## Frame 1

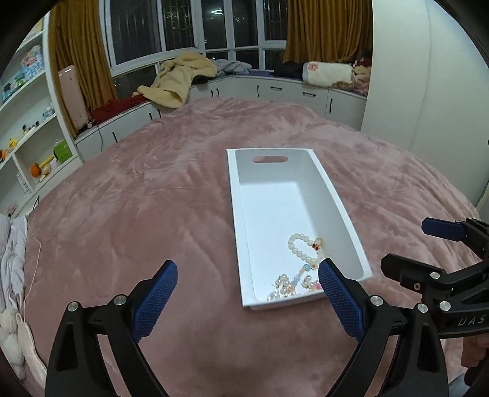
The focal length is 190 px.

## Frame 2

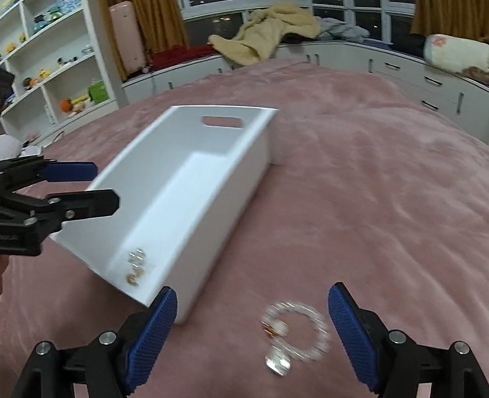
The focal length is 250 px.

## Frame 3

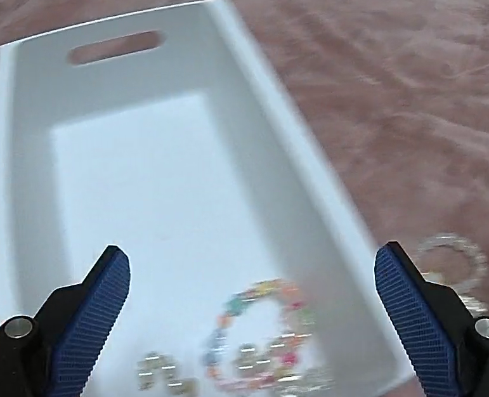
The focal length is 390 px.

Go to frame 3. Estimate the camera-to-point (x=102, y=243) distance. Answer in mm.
278
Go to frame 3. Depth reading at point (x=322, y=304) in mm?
231
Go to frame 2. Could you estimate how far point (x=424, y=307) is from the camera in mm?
182
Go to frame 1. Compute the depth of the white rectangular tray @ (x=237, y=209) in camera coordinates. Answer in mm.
274
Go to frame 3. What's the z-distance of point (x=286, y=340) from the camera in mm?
250
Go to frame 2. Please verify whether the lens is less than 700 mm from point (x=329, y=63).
no
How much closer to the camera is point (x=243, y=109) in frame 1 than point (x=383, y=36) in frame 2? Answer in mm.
945
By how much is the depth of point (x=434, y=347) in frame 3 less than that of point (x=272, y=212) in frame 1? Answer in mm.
318
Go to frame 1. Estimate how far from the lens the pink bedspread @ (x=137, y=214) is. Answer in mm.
383
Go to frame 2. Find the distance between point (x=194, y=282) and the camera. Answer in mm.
239
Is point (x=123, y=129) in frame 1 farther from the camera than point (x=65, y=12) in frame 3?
yes
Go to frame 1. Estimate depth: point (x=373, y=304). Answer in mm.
64
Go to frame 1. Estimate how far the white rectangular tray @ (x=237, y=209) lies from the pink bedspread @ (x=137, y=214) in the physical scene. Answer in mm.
263
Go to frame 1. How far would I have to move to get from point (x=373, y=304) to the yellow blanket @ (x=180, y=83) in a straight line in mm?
1906
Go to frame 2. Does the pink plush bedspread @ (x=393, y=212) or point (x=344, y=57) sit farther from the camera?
point (x=344, y=57)
